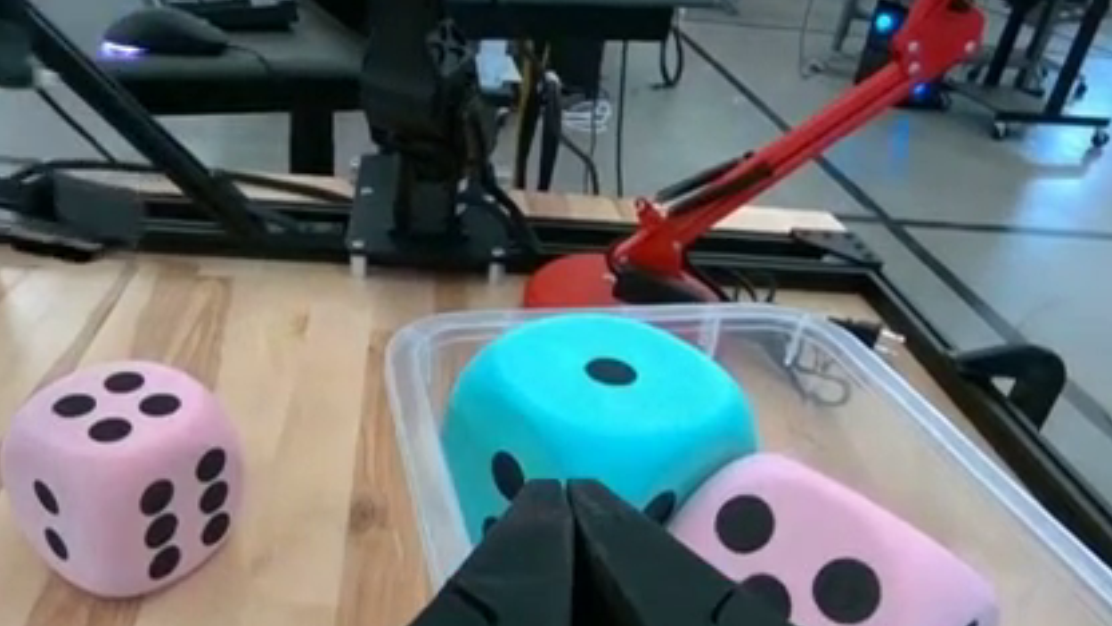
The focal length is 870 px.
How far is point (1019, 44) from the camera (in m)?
4.420
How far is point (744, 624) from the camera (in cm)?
6.8
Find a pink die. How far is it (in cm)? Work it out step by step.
Location: (121, 456)
Endpoints: (21, 528), (231, 423)
Size in pixels = √((231 - 21)² + (528 - 423)²) = 235 px
Real size ≈ 10.1 cm
Depth = focal length · real size / size in pixels = 870 · 10.1 / 235 = 37.4 cm
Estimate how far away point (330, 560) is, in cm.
42.2
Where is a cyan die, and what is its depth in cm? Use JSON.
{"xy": [592, 399], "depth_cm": 26.9}
